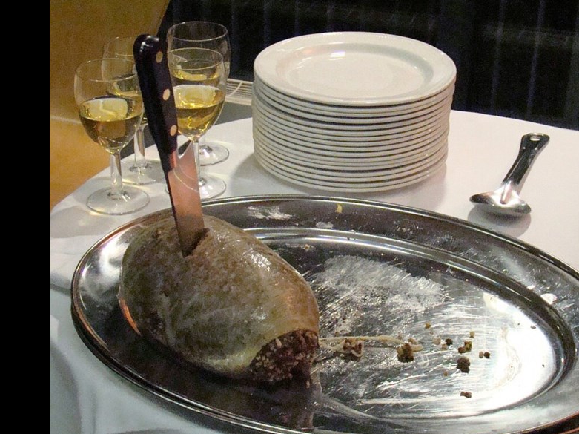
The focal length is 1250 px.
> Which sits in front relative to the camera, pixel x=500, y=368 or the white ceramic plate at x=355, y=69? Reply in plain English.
Of the white ceramic plate at x=355, y=69 and pixel x=500, y=368, the one nearer the lens is pixel x=500, y=368.
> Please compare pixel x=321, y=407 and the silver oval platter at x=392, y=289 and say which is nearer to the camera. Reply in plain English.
For pixel x=321, y=407 versus the silver oval platter at x=392, y=289, closer to the camera is pixel x=321, y=407.
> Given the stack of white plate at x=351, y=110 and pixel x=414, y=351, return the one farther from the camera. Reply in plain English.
Between the stack of white plate at x=351, y=110 and pixel x=414, y=351, the more distant from the lens is the stack of white plate at x=351, y=110.
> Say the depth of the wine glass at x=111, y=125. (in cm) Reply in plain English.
The camera sees the wine glass at x=111, y=125 at a depth of 109.0 cm.
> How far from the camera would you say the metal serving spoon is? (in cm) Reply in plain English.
The camera is separated from the metal serving spoon by 115.6 cm.
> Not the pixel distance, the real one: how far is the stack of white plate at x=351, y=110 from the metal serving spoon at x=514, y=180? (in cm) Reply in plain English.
The stack of white plate at x=351, y=110 and the metal serving spoon at x=514, y=180 sit about 16.6 cm from each other.
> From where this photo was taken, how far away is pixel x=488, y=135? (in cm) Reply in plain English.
The range from the camera to pixel x=488, y=135 is 128.9 cm.
